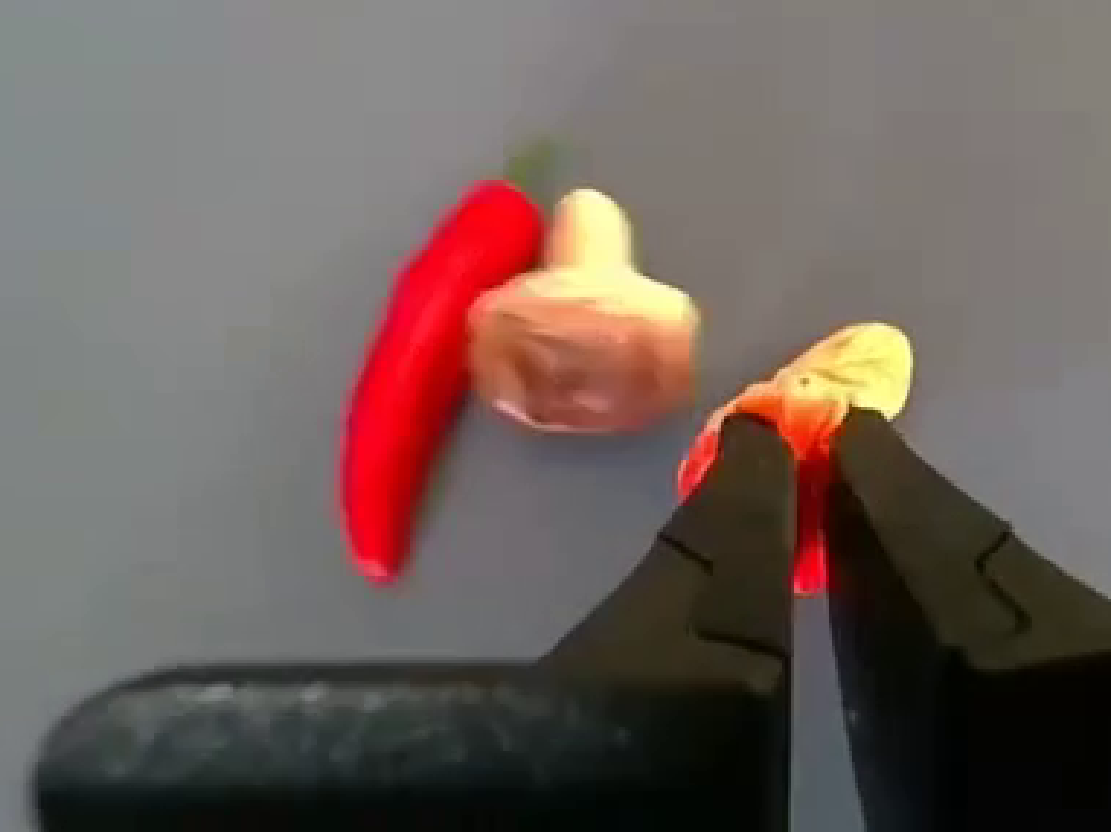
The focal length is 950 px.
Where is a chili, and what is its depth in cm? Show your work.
Position in the image: (420, 370)
Opposite edges: (347, 543), (504, 180)
Size in the image = √((504 - 347)² + (543 - 180)²) = 395 px
Physical size ≈ 5.0 cm
Distance = focal length · physical size / size in the image = 950 · 5.0 / 395 = 12.0 cm
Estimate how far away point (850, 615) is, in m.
0.082
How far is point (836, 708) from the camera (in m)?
0.109
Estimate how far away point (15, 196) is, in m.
0.157
